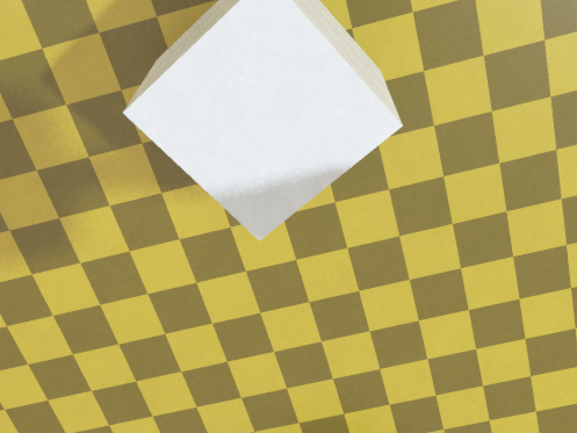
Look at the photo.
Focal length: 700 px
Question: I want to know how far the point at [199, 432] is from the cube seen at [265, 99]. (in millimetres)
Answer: 158 millimetres.

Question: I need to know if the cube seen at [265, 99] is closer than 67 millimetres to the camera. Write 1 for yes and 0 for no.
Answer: 0

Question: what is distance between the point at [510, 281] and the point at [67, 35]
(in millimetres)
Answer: 161 millimetres.

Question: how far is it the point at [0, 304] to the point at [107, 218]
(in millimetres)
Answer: 53 millimetres.

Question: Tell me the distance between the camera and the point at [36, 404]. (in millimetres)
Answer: 265 millimetres.

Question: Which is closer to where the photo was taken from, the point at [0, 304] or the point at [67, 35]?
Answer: The point at [67, 35].

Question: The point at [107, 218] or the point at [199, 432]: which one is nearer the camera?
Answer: The point at [107, 218].

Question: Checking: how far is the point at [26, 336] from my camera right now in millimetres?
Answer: 250 millimetres.

